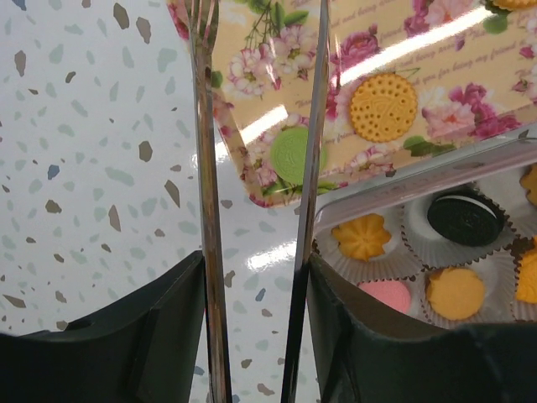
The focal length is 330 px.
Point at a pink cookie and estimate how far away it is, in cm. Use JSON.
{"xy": [392, 293], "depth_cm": 26.4}
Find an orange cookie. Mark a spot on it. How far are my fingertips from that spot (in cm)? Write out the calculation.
Where the fingertips would meet: at (255, 258), depth ≈ 14.8 cm
Orange cookie: at (383, 111), depth ≈ 23.2 cm
Forward = object depth - fingertip depth = 23.2 - 14.8 = 8.4 cm
Right of the fingertips ≈ 8.6 cm
Down from the fingertips ≈ -9.0 cm
Distance = sqrt(forward^2 + right^2 + down^2) = sqrt(8.4^2 + 8.6^2 + (-9.0)^2) = 15.0 cm
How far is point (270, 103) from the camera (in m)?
0.258
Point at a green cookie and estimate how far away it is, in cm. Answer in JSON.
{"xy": [288, 150], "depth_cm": 25.9}
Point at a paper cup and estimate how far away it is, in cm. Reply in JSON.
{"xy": [398, 264], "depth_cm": 24.6}
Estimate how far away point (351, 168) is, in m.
0.257
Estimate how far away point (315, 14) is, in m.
0.234
